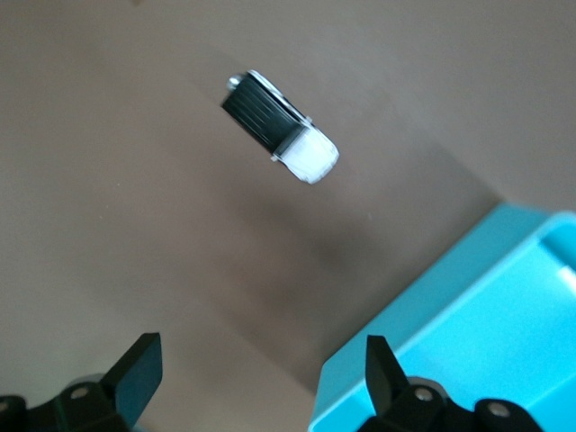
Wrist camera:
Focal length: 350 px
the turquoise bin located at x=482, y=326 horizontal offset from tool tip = right by 9.6 in
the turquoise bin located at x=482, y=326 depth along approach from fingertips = 9.3 in
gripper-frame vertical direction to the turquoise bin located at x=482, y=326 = down
